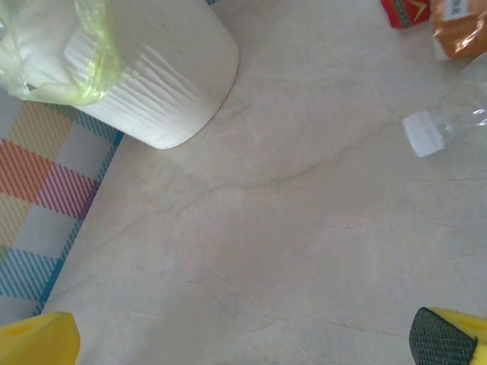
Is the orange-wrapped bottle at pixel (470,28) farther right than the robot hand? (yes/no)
Yes
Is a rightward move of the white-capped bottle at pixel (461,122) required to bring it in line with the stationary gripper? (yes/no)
No
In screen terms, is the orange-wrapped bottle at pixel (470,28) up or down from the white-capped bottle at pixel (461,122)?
Up
